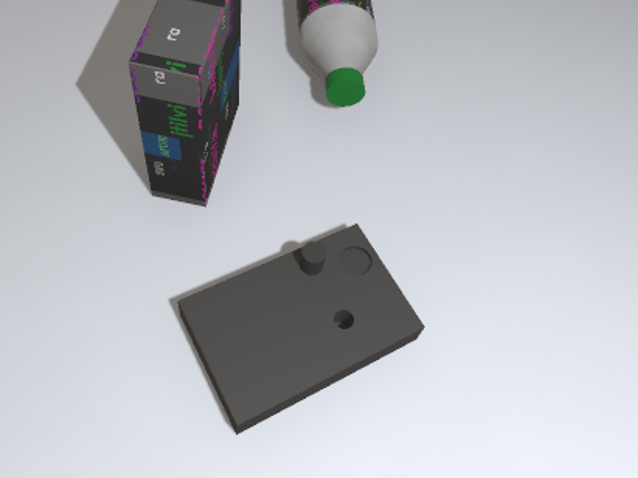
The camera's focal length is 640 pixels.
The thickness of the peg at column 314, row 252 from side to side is 1.6 centimetres.
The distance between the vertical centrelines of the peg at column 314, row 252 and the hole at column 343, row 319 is 4.2 centimetres.
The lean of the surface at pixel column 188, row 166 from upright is 0°.
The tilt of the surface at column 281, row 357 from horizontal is 0°.
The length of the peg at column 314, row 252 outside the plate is 1.7 centimetres.
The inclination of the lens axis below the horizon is 60°.
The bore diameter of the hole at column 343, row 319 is 1.3 centimetres.
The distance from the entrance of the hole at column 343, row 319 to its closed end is 2.0 centimetres.
